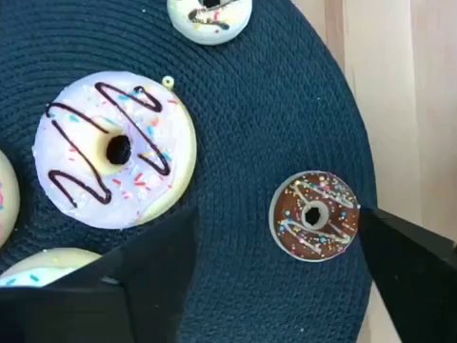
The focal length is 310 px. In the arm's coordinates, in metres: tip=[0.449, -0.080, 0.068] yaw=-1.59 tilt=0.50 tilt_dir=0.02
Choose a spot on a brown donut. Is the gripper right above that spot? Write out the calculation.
Brown donut: pixel (313, 213)
Where the gripper would land: (277, 219)
Error right in the picture: about 0.019 m
Error up in the picture: about 0.003 m
Picture right, in the arm's axes = (cos(yaw), sin(yaw)) = (cos(-1.59), sin(-1.59)) = (-0.019, -1.000)
Picture up, in the arm's axes = (-sin(yaw), cos(yaw)) = (1.000, -0.019)
Move = error right * picture right + error up * picture up = 0.019 * (-0.019, -1.000) + 0.003 * (1.000, -0.019) = (0.003, -0.019) m
New position = tip + move = (0.449, -0.080) + (0.003, -0.019) = (0.452, -0.099) m
Distance to move = sqrt(0.003^2 + (-0.019)^2) = 0.019 m
Lined up (within 0.02 m)? 0.019 < 0.02, so yes
